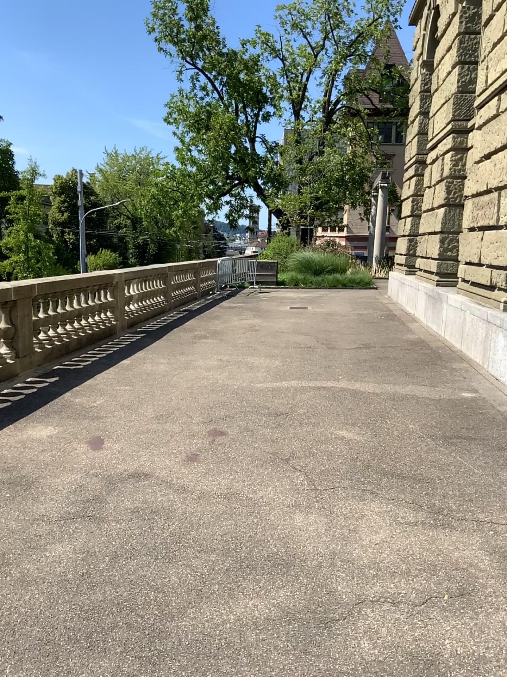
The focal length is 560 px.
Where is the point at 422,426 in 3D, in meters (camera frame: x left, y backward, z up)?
(-1.42, -4.69, -0.79)

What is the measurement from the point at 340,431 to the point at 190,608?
8.07 ft

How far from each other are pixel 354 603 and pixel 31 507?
1986mm

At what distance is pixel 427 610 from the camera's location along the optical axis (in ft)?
7.76

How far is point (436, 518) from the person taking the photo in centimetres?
313

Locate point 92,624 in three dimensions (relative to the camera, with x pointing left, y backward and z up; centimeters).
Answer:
(65, -229, -119)

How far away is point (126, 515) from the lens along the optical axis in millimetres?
3225

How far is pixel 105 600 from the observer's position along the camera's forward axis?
2.46 m

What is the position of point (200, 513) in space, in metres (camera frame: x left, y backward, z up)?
(0.30, -3.23, -1.04)

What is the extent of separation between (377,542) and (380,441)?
1.51m

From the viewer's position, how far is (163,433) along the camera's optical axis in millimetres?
4645

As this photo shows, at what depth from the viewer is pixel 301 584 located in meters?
2.56

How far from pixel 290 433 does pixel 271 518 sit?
57.9 inches

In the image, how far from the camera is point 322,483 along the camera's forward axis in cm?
360

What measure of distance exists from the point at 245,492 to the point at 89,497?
97cm

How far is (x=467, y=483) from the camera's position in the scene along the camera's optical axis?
3.56 metres

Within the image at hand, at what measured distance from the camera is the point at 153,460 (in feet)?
13.0
